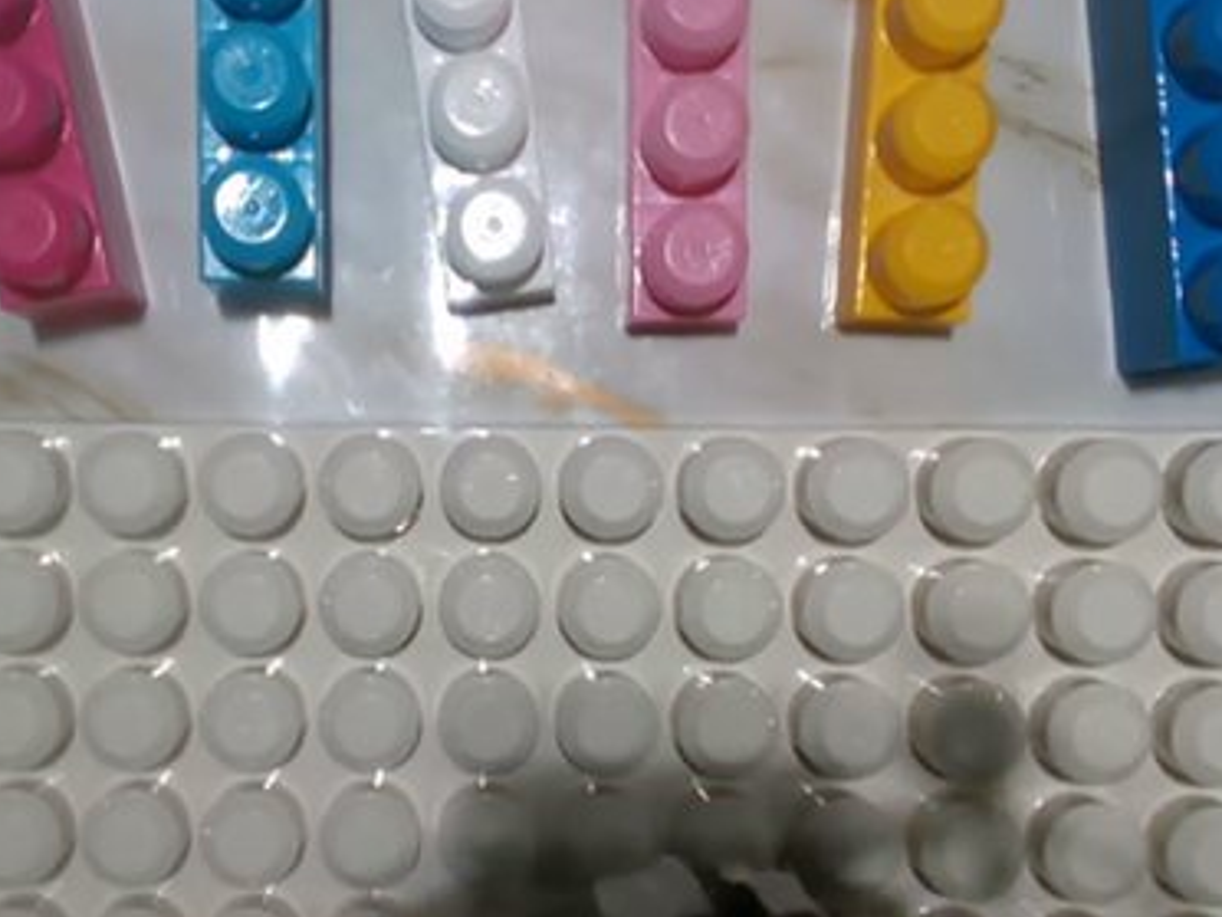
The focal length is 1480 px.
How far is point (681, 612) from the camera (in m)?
0.39
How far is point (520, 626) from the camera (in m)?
0.39
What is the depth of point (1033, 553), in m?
0.40
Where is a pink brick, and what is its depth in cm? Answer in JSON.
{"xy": [688, 202], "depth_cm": 39.9}
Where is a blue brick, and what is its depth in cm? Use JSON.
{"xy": [1203, 152], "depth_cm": 36.9}
